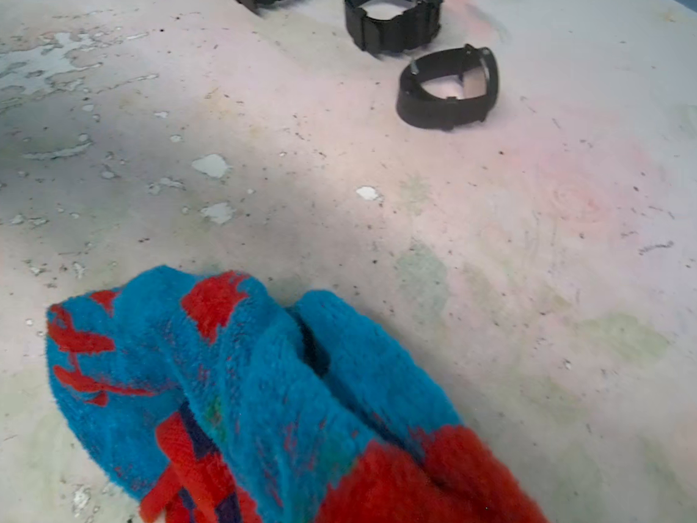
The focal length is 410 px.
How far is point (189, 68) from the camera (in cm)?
30.1
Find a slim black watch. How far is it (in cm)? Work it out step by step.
Location: (429, 112)
Endpoints: (396, 102), (498, 77)
Size in pixels = √((498 − 396)² + (102 − 77)²) = 105 px
Actual size ≈ 6.7 cm
Distance = focal length × actual size ÷ size in pixels = 410 × 6.7 ÷ 105 = 26.2 cm
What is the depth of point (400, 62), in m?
0.326
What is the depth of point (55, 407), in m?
0.191
